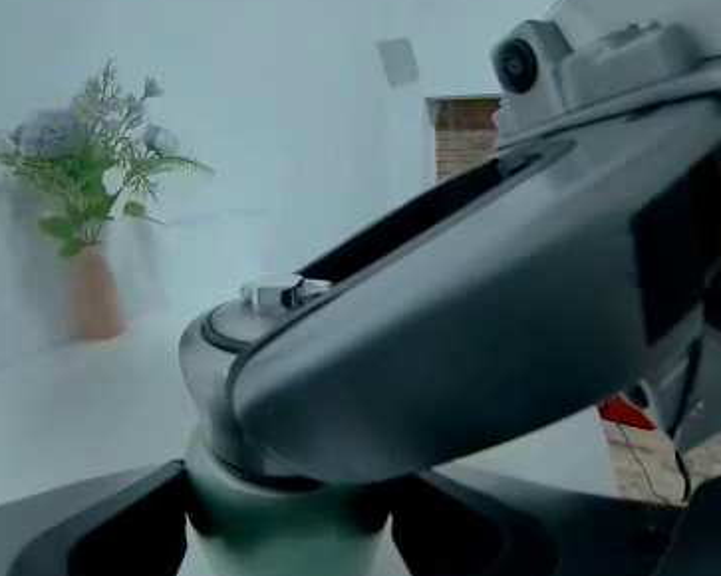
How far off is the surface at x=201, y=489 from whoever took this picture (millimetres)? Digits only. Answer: 73
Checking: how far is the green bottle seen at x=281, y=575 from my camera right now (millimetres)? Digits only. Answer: 75
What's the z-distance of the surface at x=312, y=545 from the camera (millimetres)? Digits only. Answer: 75
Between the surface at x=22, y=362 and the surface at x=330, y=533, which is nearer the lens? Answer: surface at x=330, y=533
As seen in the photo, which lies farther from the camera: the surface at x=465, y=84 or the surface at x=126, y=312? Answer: surface at x=465, y=84
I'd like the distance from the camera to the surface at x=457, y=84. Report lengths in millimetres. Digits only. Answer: 1342
